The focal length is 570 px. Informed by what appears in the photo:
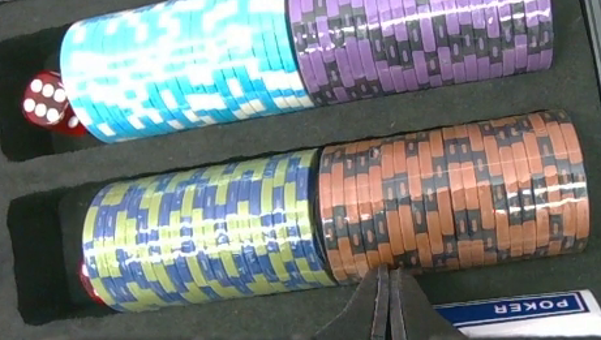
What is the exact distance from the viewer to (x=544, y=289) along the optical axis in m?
0.15

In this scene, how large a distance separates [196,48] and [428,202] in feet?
0.25

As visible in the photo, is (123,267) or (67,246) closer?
(123,267)

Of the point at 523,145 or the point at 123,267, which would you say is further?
the point at 123,267

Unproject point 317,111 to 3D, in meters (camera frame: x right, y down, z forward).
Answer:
(0.005, -0.017, 0.166)

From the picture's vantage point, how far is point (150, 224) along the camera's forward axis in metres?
0.16

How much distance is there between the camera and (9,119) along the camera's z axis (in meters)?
0.20

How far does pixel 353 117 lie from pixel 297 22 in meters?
0.03

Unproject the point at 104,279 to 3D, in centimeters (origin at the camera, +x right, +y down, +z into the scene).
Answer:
(-5.3, 3.0, 16.9)

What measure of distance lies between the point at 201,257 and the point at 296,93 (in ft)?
0.17

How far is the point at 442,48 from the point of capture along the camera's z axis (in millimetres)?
143

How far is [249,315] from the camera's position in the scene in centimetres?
17.4

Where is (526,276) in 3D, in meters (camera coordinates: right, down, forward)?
(0.062, 0.030, 0.150)

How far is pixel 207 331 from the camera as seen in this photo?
178 millimetres

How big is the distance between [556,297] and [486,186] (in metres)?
0.04

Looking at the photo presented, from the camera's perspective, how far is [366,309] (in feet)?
0.35

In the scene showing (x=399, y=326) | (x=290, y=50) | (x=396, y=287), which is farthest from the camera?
(x=290, y=50)

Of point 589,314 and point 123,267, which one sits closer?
point 589,314

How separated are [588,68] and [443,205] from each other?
5.7cm

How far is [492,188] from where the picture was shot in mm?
136

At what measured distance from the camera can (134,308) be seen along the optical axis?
178 millimetres

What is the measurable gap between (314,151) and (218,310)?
0.06m

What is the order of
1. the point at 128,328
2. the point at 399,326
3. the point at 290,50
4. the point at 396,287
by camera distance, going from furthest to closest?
the point at 128,328
the point at 290,50
the point at 396,287
the point at 399,326
